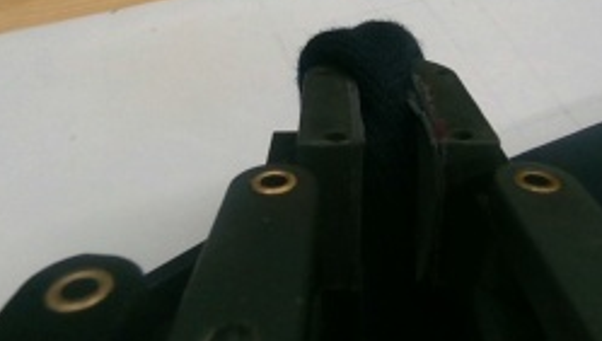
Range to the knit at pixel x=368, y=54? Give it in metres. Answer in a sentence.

Relative to the camera, the knit at pixel x=368, y=54 sits at a depth of 0.106 m.

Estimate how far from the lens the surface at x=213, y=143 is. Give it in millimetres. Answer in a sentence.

Along the camera's viewing axis, the surface at x=213, y=143 is 248 mm out.

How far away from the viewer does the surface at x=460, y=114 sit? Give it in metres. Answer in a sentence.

In this image, the depth of the surface at x=460, y=114 is roughly 0.090 m.

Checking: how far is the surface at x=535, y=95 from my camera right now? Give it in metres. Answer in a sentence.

In camera coordinates, the surface at x=535, y=95 has a depth of 0.260 m.

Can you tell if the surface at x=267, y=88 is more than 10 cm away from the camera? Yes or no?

yes

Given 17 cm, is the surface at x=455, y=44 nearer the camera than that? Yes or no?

no

